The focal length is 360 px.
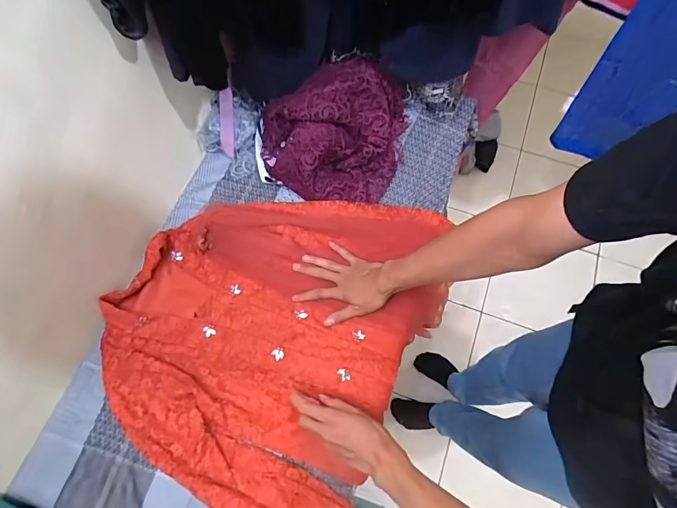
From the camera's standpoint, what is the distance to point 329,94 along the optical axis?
26.04 inches

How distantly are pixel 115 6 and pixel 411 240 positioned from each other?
0.54m

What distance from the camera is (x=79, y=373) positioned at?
62.1 cm

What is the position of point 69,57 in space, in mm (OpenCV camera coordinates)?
(-345, -252, 481)

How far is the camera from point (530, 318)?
53.87 inches

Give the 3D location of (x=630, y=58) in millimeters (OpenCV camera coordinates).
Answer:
(495, -331, 614)

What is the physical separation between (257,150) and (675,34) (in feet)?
2.38

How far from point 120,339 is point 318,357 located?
337 millimetres

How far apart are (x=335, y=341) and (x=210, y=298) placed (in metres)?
0.24

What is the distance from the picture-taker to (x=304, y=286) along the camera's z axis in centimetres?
66.6

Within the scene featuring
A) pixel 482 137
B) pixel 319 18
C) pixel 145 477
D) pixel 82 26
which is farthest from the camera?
pixel 482 137

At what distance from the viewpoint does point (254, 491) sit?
0.55 meters

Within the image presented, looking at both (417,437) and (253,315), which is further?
(417,437)

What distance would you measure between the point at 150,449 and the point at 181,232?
1.201ft

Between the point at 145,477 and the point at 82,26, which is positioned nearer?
the point at 82,26

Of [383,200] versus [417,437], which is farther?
[417,437]

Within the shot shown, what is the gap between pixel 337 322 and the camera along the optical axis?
25.07 inches

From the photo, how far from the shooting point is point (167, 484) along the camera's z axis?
22.03 inches

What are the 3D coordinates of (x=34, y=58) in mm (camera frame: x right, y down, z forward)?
(-368, -236, 455)

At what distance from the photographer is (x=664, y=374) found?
0.943 ft

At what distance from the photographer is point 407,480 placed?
0.43 m

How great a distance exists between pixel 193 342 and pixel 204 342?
1.8 centimetres

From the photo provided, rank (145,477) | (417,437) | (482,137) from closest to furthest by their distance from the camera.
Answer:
(145,477) < (417,437) < (482,137)
